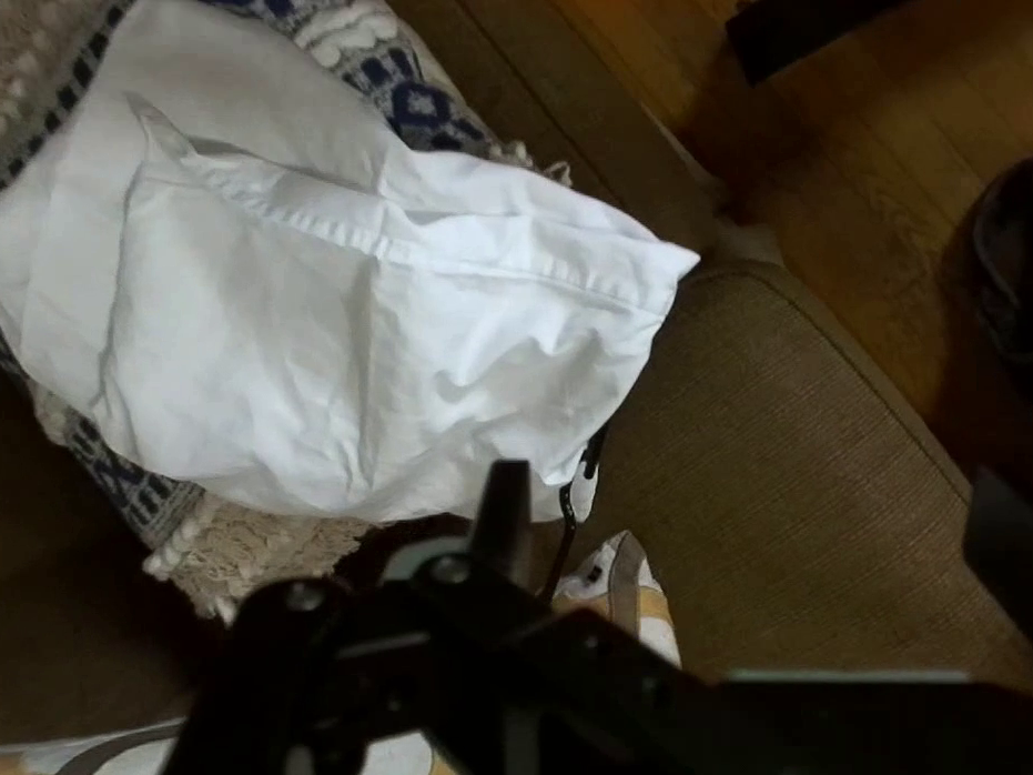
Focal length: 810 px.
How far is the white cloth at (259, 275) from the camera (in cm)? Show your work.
True span: about 32.7 cm
Edge pixels: (35, 160), (584, 443)
Apparent span = sqrt((584 - 35)^2 + (443 - 160)^2) = 618 px
Depth = focal length * true span / apparent span = 810 * 32.7 / 618 = 42.9 cm
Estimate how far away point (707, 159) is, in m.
0.98
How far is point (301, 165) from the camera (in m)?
0.43
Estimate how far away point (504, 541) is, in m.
0.13
